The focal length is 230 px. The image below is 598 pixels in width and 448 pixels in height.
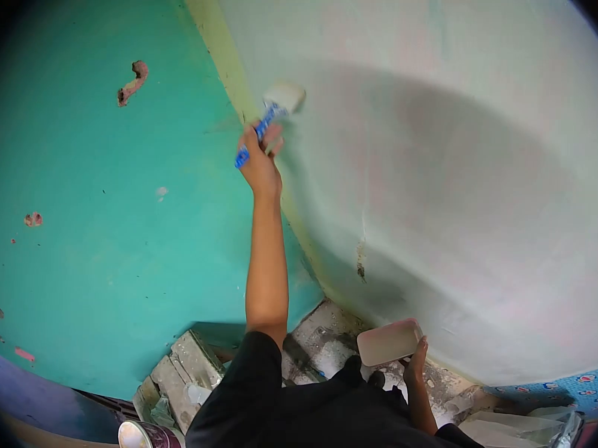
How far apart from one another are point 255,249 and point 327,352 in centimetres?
133.1

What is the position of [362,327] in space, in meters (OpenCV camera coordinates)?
(0.437, 0.716, 1.440)

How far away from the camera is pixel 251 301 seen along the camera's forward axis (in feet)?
1.31

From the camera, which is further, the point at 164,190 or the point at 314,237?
the point at 314,237

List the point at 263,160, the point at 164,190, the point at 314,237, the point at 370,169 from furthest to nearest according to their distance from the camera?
the point at 314,237 > the point at 164,190 > the point at 370,169 > the point at 263,160

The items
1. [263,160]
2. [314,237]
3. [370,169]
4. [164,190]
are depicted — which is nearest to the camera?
[263,160]

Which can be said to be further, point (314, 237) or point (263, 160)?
point (314, 237)

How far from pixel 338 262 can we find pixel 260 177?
631mm

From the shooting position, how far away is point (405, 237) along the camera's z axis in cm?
50.3

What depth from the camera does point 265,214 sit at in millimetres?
394

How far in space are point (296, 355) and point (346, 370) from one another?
419 millimetres

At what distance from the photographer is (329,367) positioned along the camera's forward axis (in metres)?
1.31

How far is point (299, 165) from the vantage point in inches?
23.19

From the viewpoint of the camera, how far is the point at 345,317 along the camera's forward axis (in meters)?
1.54

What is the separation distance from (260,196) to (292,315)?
1.16 m

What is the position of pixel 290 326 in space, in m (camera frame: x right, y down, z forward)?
(-0.062, 0.693, 1.451)

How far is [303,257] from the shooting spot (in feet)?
3.68

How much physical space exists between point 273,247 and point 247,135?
201 mm

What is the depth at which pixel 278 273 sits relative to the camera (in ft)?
1.34

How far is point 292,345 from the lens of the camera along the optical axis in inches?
59.67

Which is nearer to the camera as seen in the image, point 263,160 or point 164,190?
point 263,160

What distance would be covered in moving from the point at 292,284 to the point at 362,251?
587mm

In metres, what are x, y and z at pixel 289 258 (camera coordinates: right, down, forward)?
(-0.044, 0.161, 1.070)
